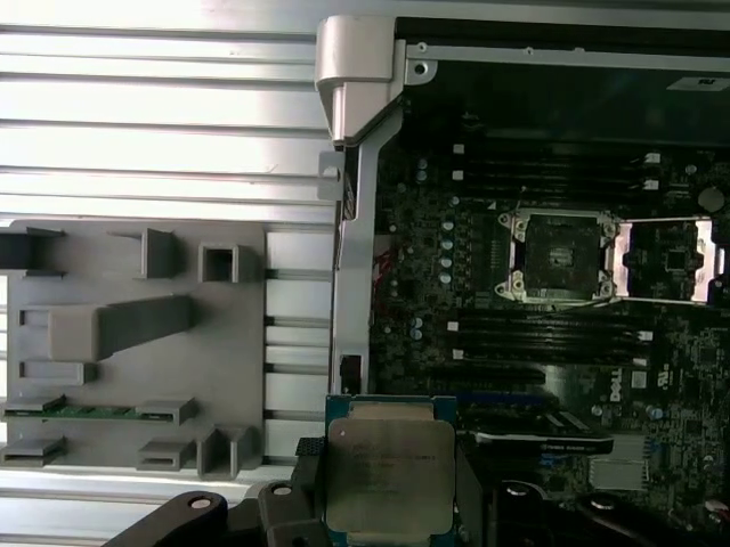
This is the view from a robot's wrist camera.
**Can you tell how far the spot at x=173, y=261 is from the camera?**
14.9 inches

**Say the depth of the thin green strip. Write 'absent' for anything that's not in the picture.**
14.3 inches

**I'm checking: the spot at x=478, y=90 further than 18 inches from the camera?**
no

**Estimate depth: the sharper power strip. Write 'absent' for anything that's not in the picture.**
absent

